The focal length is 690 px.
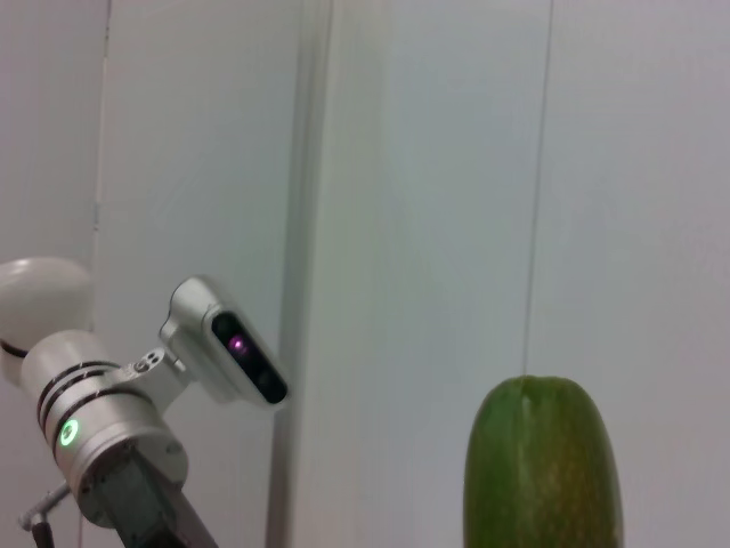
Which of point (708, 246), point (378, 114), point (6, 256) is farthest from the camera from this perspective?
point (6, 256)

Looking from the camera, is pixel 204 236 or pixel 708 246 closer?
pixel 708 246

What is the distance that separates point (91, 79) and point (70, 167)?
182 millimetres

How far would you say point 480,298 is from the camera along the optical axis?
0.701 m

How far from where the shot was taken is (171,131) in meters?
1.415

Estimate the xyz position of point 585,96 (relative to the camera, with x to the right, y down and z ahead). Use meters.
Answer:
(0.175, -0.148, 0.572)

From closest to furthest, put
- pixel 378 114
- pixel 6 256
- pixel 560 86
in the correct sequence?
pixel 560 86 → pixel 378 114 → pixel 6 256

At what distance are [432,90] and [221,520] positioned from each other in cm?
103.2

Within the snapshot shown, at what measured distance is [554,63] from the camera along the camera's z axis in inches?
24.27

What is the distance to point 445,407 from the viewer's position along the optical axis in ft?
2.476

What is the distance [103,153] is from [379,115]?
2.203 feet

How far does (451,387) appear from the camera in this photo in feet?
2.449

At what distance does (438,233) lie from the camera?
0.802 meters

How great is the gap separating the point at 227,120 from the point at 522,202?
3.056ft

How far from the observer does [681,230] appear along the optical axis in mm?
471

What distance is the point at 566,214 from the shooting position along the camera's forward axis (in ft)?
1.916

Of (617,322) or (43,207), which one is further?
(43,207)

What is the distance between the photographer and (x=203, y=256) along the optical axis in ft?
4.692

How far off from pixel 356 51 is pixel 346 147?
0.155 metres

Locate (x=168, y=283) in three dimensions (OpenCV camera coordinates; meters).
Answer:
(-0.419, 0.016, 1.422)

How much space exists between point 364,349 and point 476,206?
36.3 centimetres

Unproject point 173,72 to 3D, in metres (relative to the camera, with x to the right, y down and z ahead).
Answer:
(-0.402, -0.412, 1.409)

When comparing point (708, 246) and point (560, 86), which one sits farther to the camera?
point (560, 86)
